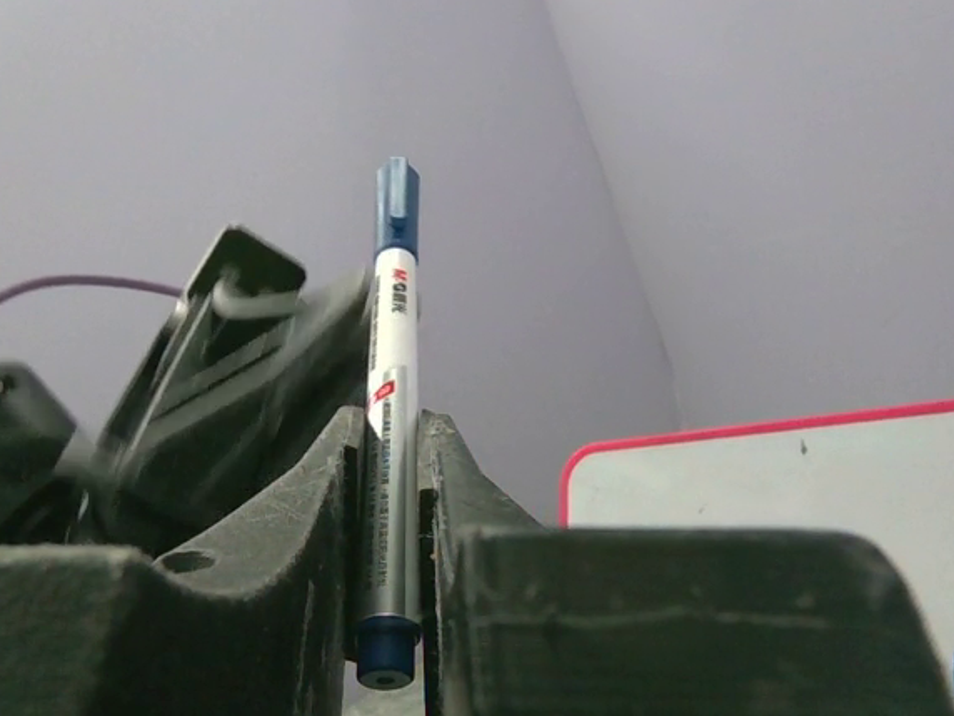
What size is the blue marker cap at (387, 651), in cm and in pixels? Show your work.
Real size ≈ 1.1 cm
Opposite edges: (387, 616), (387, 690)
Size in pixels = 690 − 616 = 74 px
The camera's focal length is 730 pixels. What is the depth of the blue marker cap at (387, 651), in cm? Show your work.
Distance = focal length × real size / size in pixels = 730 × 1.1 / 74 = 10.9 cm
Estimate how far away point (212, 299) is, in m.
0.264
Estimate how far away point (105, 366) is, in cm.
71.0
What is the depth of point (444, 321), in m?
0.839
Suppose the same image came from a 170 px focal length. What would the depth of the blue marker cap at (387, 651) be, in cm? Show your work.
Distance = focal length × real size / size in pixels = 170 × 1.1 / 74 = 2.5 cm
